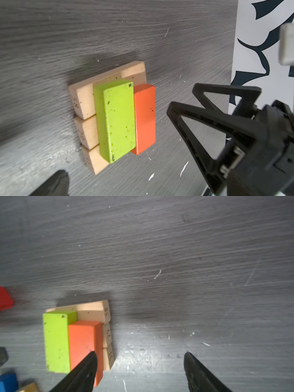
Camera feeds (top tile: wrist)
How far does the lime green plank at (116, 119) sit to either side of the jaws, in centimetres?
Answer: left by 2.2
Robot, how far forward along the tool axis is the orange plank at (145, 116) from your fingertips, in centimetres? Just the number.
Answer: 6.5
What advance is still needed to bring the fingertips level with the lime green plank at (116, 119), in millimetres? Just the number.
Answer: 44
